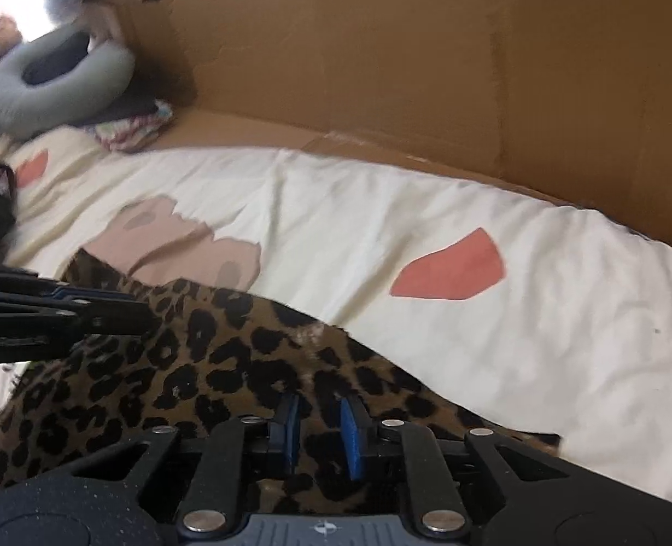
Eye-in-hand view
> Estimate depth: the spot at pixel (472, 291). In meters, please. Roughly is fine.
0.25 metres from the camera.
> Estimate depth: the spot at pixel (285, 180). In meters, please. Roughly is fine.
0.37 metres from the camera.
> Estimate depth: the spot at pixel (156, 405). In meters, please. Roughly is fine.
0.17 metres from the camera.
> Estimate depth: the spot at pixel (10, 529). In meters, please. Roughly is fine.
0.04 metres from the camera.
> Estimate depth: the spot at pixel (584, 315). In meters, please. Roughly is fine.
0.22 metres from the camera.
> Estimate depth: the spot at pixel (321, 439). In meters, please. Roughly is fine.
0.16 metres from the camera.
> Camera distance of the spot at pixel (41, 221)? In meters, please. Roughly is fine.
Depth: 0.41 metres.
